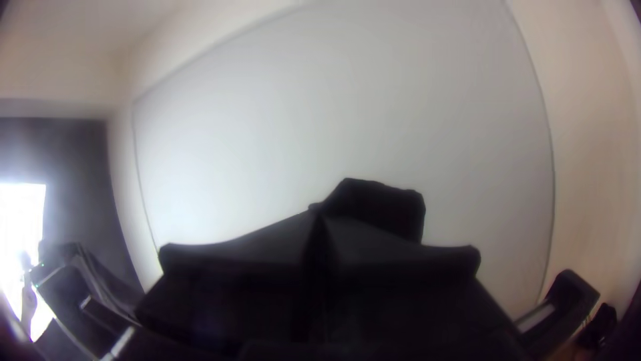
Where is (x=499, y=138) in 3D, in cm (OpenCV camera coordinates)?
(53.0, -4.4, 52.8)

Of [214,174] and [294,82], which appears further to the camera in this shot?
[214,174]

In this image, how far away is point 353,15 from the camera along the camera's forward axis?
642mm

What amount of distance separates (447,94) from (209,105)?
33.05 inches

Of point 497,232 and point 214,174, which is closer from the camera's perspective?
point 497,232

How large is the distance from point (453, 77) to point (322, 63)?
0.402 meters

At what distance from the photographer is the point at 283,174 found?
28.67 inches

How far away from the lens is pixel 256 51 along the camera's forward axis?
2.460ft

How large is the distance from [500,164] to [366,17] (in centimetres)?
61.5

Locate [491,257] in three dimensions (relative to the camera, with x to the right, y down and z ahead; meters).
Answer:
(0.555, 0.339, 0.533)

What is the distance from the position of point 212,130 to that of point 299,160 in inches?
15.19

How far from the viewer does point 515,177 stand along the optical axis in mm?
512

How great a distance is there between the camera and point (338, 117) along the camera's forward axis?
2.204 ft

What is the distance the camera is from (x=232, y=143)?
2.596 ft

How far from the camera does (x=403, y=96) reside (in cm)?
61.4

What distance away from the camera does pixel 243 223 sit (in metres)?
0.786

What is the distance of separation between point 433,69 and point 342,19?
0.327m

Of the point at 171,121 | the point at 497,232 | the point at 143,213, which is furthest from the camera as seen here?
the point at 143,213

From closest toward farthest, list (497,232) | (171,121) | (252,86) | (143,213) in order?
(497,232) → (252,86) → (171,121) → (143,213)

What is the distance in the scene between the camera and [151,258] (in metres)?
1.067

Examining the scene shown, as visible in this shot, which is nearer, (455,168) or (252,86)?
(455,168)

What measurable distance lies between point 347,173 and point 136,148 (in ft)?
4.033

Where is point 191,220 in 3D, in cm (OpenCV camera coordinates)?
(-58.5, 30.1, 88.5)
